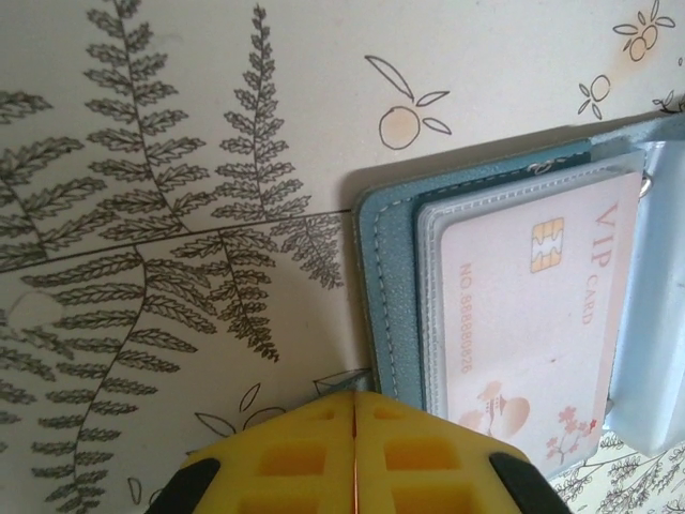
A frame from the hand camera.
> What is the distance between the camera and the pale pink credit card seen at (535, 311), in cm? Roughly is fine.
10
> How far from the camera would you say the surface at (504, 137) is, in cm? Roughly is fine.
9
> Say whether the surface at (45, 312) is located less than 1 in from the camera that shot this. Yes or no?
no
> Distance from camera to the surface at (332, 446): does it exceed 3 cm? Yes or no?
yes
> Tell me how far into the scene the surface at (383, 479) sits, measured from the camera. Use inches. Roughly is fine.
2
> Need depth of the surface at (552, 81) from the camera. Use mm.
88
